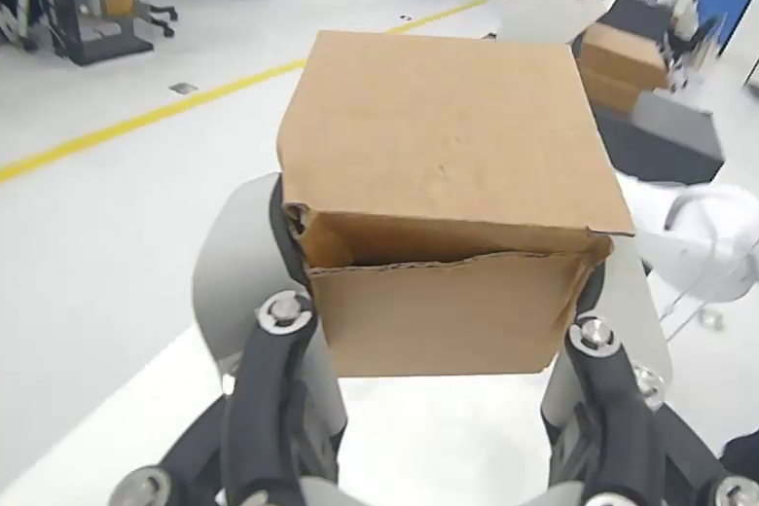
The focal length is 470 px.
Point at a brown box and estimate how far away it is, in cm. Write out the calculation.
Location: (453, 204)
Edges: (284, 205), (622, 197)
Apparent span = sqrt((622 - 284)^2 + (205 - 197)^2) = 338 px
Actual span: about 7.3 cm
Distance from the camera = focal length * actual span / apparent span = 470 * 7.3 / 338 = 10.2 cm
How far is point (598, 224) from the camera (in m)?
0.10
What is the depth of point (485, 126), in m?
0.11
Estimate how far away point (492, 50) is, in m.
0.14
